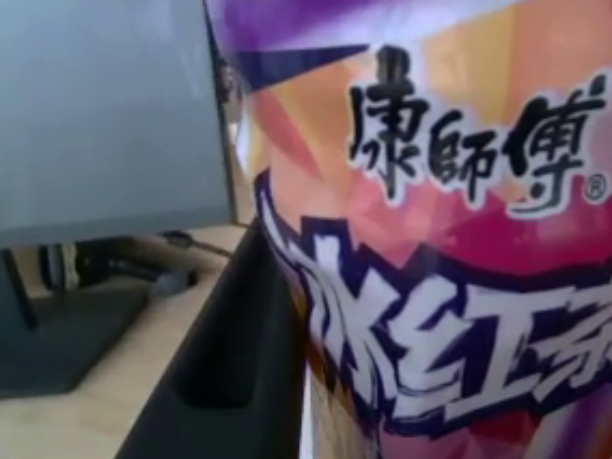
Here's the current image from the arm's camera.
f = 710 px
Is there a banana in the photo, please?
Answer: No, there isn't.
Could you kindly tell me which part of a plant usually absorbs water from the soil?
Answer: The roots
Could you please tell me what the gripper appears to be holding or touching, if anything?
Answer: A colourful drink bottle
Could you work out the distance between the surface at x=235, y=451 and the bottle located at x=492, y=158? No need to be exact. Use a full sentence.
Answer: Measured in 3D, the distance from the surface at x=235, y=451 to the bottle located at x=492, y=158 is 40 mm.
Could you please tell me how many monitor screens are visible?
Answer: There is one monitor screen visible.
